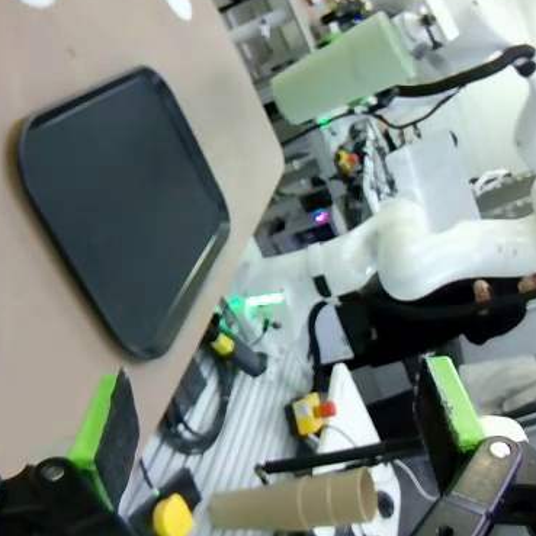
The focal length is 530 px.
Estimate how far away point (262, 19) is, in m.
2.27
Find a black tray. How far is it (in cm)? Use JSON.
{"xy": [124, 192], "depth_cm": 56.4}
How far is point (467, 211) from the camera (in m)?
2.29
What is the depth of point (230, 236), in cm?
72.8
